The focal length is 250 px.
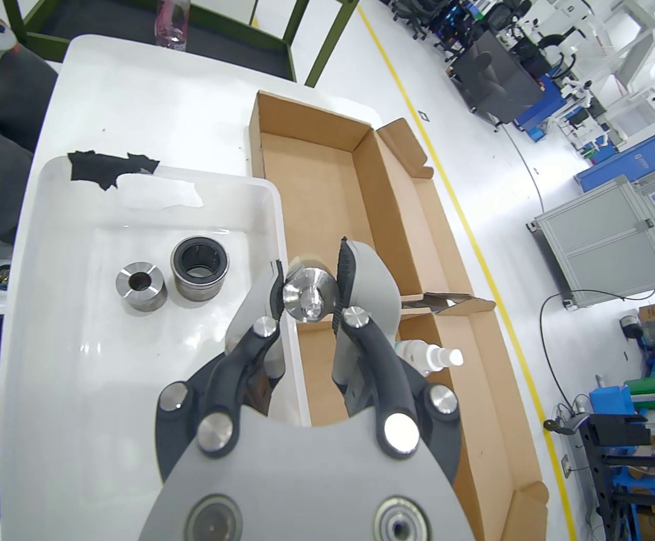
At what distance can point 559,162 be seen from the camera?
477.0 centimetres

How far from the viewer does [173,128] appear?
342 millimetres

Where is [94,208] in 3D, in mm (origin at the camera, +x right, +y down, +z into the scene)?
(-244, -64, 240)

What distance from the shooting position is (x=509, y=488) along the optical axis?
15.68 inches

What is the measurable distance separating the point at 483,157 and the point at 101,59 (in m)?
3.19

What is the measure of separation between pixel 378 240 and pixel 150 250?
33.3 centimetres

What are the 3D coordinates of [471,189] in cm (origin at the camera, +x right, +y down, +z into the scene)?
(125.7, -71.1, 214.6)

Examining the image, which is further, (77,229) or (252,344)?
(77,229)

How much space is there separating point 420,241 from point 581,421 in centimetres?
197.8

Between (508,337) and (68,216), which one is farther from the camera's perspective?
(508,337)

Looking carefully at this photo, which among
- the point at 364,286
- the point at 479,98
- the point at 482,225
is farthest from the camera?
the point at 479,98

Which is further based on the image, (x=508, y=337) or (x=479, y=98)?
(x=479, y=98)

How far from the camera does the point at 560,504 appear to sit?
4.457 feet

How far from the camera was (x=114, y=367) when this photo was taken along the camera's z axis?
0.23m

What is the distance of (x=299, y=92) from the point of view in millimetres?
491

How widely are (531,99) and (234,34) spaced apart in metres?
3.97

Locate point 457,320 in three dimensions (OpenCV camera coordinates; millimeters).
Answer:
(224, 87, 436)

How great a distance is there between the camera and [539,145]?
4.40 m

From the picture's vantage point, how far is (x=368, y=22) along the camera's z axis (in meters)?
2.48

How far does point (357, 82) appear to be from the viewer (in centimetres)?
184.8

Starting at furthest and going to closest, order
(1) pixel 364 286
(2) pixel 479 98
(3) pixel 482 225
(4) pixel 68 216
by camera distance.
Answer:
(2) pixel 479 98, (3) pixel 482 225, (4) pixel 68 216, (1) pixel 364 286

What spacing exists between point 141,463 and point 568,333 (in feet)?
10.00

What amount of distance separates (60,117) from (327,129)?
38.1 centimetres
